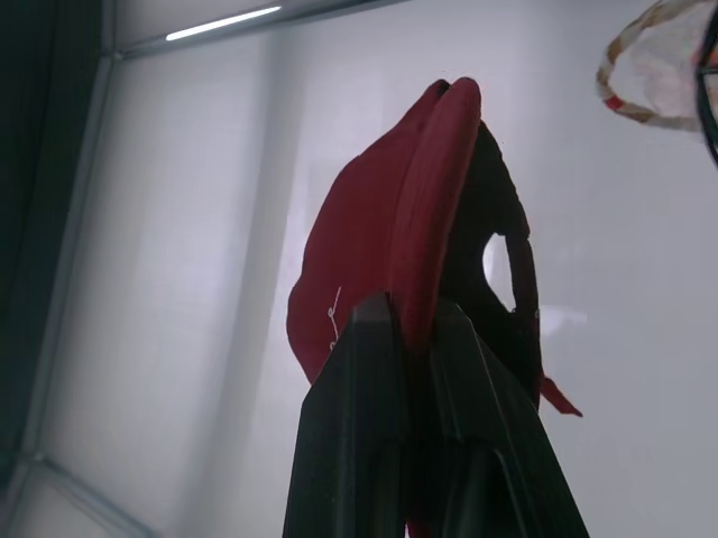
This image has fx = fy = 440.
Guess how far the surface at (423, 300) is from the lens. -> 7.8 centimeters.
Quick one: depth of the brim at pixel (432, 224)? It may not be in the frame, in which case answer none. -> 8.1 centimeters.
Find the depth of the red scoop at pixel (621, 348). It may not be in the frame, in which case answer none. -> none
